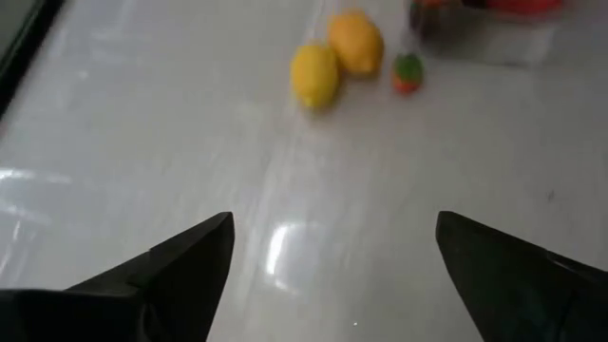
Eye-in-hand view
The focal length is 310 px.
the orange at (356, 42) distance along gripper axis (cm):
21.7
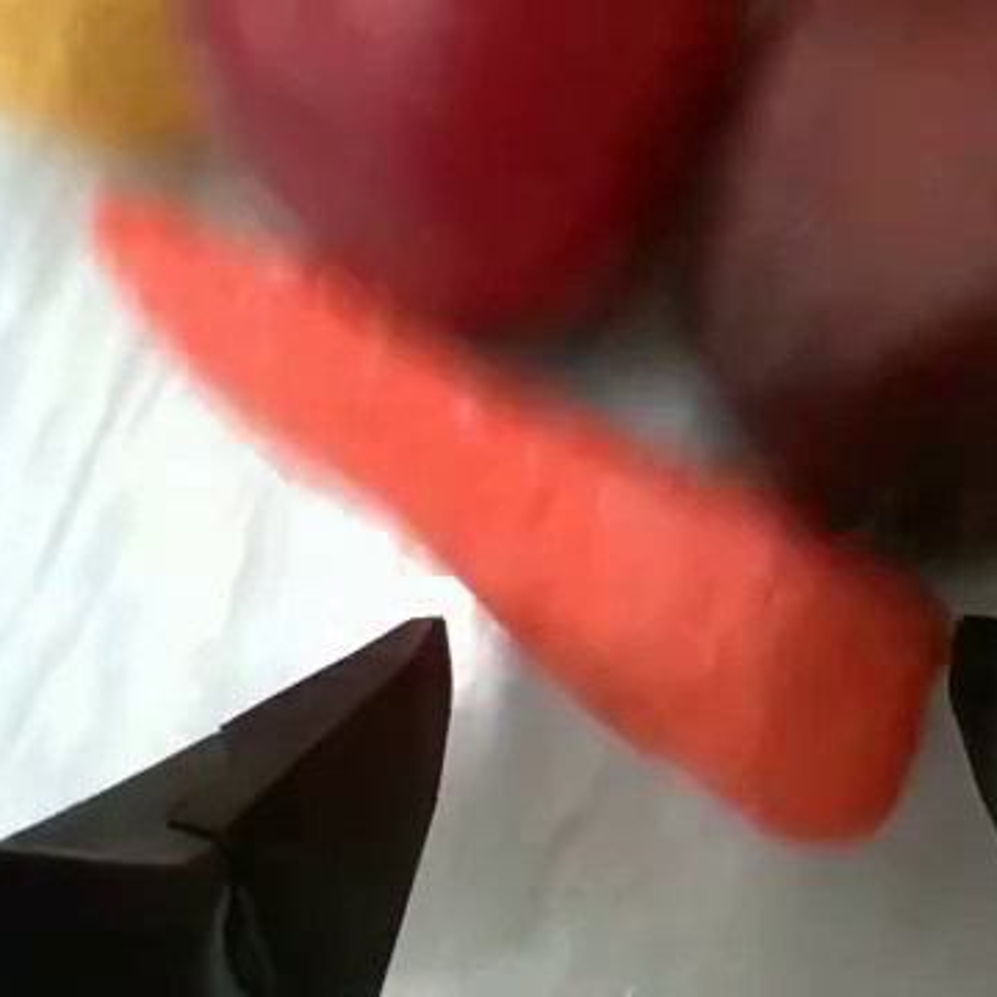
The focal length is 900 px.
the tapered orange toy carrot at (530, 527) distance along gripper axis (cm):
0.5
